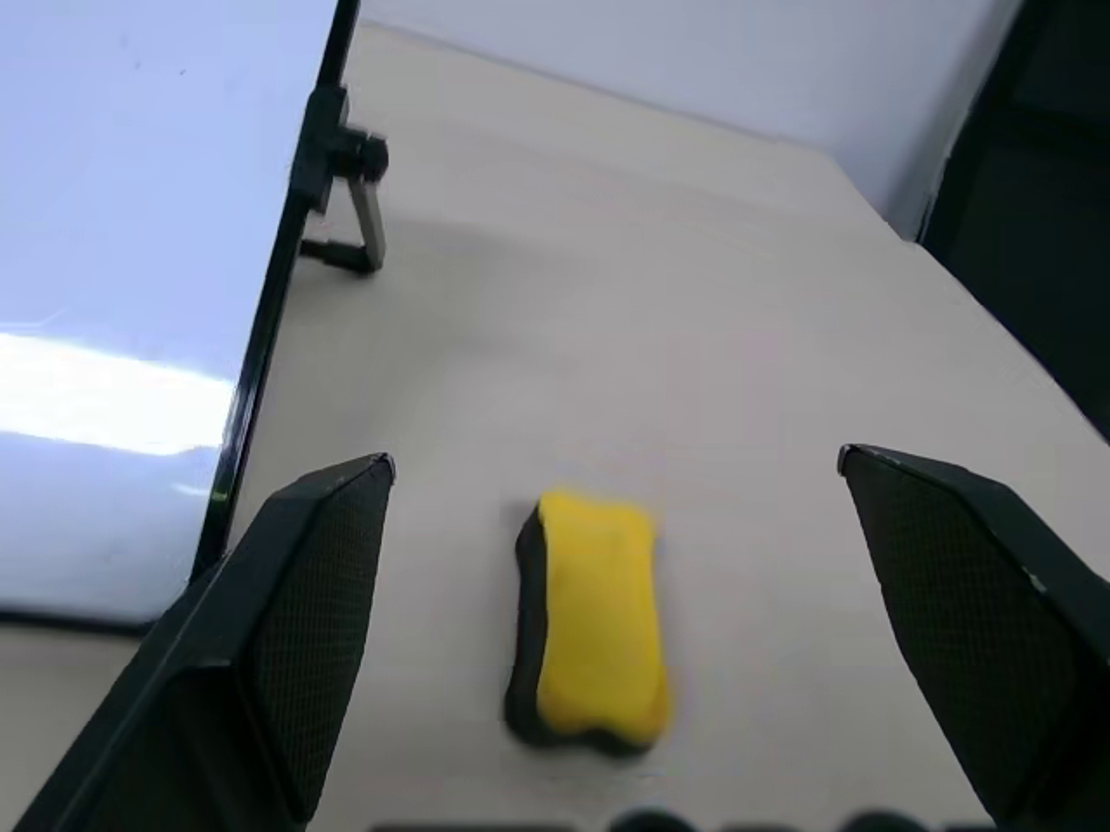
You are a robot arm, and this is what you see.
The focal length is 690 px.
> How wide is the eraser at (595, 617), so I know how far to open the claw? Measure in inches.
1.5 inches wide.
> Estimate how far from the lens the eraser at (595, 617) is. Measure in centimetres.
It's about 17.7 centimetres away.
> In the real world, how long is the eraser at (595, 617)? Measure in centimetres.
Maybe 6.7 centimetres.
